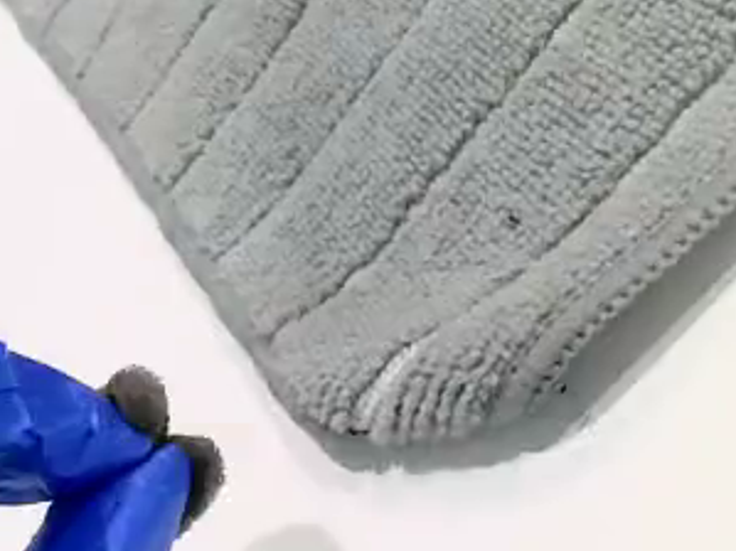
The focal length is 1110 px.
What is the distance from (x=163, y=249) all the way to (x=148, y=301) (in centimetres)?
1.0

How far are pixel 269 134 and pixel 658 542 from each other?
98mm

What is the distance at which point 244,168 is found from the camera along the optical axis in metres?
0.19

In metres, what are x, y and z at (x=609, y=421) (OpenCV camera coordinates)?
(0.028, 0.017, 0.134)

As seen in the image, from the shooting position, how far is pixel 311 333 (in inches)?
6.54

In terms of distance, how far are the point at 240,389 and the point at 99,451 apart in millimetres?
58

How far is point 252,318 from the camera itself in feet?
0.58

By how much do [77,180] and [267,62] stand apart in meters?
0.06

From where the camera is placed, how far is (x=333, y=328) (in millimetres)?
163

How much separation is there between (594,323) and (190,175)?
94 mm

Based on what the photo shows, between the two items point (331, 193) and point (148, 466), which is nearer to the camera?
point (148, 466)

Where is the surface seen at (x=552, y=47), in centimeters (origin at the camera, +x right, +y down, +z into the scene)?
(2.5, -3.1, 15.7)

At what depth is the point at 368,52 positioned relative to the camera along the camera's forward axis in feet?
0.59

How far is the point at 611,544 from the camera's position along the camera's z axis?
128mm

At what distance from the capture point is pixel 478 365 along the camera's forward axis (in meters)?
0.14

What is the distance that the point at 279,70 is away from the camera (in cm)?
19.6

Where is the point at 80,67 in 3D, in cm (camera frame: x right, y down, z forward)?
(-6.4, -4.6, 24.4)

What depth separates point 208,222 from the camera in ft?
0.64

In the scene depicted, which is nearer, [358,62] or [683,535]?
[683,535]

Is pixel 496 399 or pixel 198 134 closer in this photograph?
pixel 496 399
